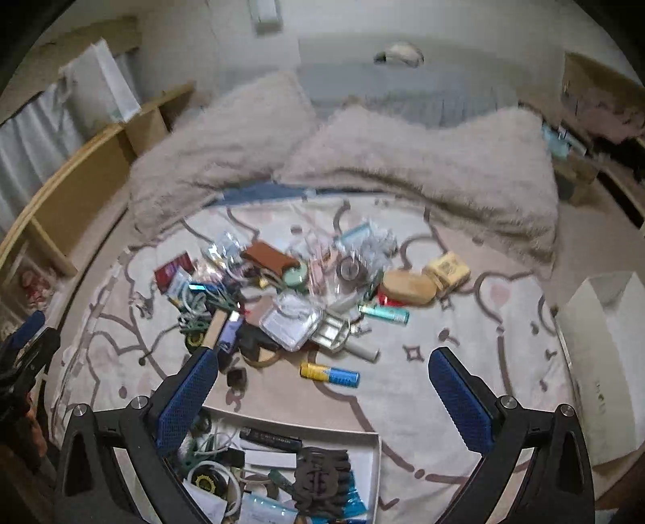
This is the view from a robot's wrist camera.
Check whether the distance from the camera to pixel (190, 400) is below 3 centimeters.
No
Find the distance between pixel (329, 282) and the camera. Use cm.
36.3 centimeters
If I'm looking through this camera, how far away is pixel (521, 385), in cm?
23.6 centimeters
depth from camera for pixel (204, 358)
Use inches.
3.6 inches
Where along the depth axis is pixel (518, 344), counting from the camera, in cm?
27.2 centimeters
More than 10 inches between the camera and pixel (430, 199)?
Yes
